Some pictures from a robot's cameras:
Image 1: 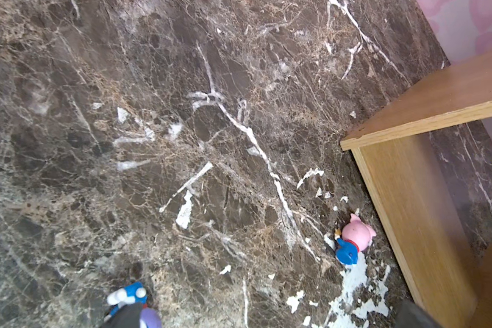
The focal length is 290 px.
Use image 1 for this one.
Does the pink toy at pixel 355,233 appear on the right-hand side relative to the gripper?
yes
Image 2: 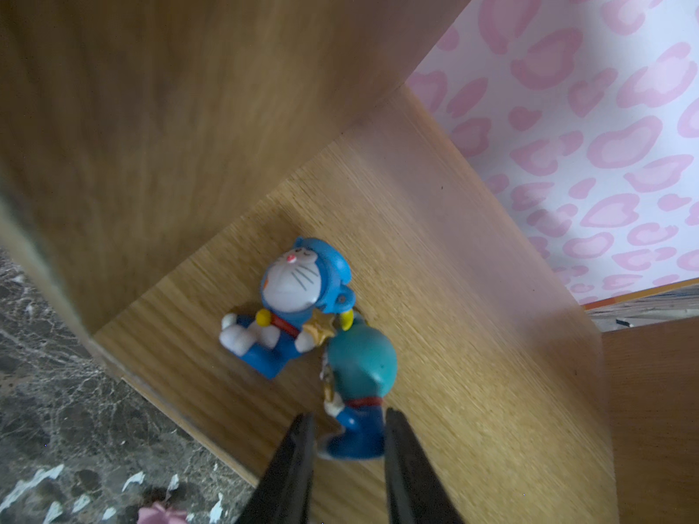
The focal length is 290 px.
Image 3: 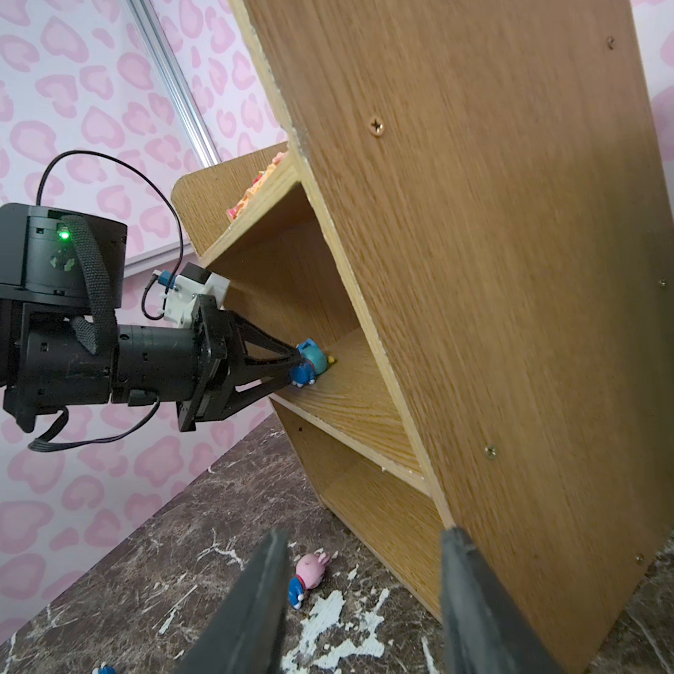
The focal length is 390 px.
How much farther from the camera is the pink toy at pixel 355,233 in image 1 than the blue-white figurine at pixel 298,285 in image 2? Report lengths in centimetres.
21 centimetres
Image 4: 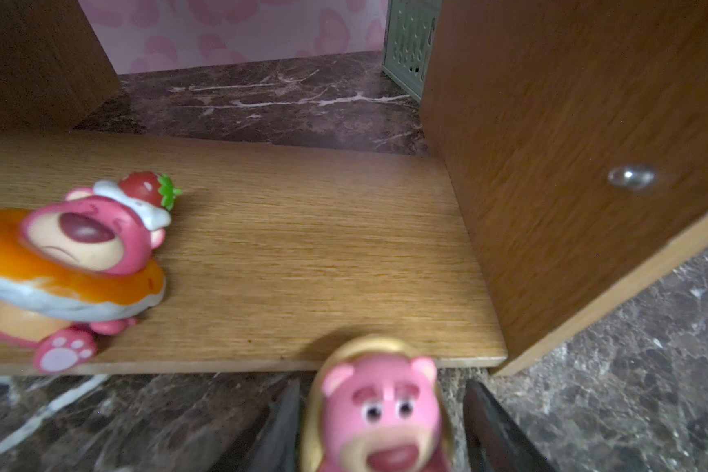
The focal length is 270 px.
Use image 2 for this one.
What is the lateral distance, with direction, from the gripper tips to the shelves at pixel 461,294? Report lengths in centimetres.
7 centimetres right
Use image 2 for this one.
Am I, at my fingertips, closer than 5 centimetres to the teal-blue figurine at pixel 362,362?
yes
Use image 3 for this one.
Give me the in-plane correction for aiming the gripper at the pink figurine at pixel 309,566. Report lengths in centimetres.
5 centimetres left, then 28 centimetres down
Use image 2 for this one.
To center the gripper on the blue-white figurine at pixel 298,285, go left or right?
left
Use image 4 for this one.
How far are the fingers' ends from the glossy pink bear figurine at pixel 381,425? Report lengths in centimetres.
around 2 centimetres
